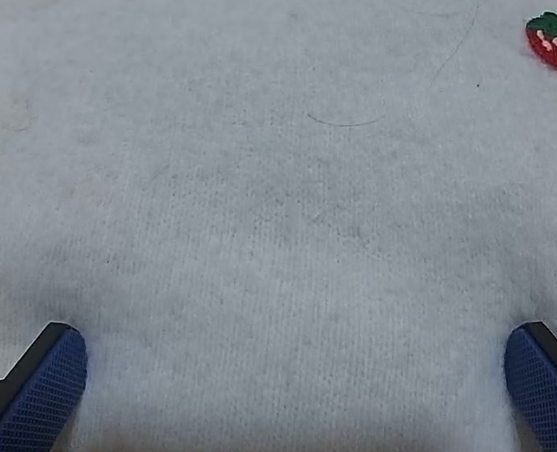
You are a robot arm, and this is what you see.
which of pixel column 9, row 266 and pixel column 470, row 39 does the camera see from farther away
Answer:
Pixel column 470, row 39.
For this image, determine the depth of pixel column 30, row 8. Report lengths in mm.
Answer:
Roughly 131 millimeters.
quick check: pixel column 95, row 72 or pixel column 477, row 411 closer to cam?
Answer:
Pixel column 477, row 411.
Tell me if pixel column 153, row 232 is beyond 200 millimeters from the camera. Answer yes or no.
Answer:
No.
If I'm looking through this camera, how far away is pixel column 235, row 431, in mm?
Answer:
Roughly 88 millimeters.
